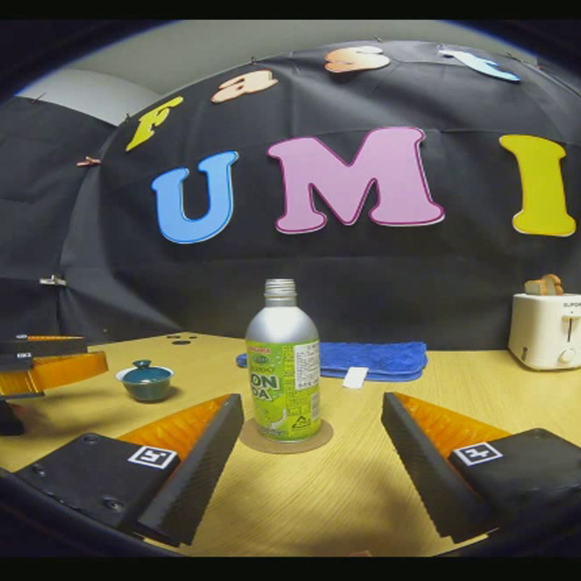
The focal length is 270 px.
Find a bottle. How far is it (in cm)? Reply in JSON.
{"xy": [283, 338], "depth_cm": 21.4}
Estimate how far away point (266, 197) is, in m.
0.554
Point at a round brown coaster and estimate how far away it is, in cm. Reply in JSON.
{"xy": [255, 441], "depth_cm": 23.0}
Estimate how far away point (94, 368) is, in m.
0.203
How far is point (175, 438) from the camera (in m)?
0.088
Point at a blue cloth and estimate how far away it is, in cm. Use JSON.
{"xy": [396, 362], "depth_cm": 42.6}
